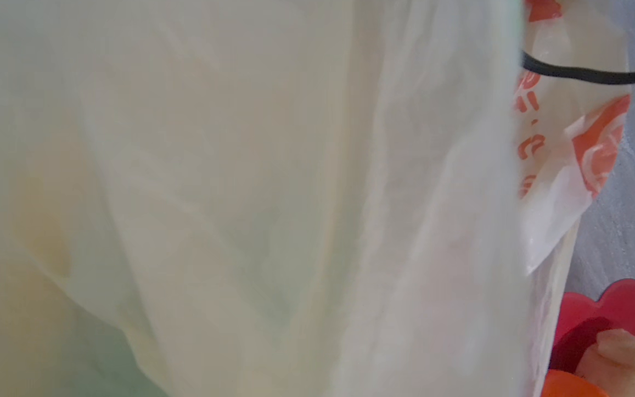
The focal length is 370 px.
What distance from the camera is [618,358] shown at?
242 millimetres

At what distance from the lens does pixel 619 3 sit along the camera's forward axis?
0.429 metres

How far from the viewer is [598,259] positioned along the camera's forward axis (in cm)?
31.9

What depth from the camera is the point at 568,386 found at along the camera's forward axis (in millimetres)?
218
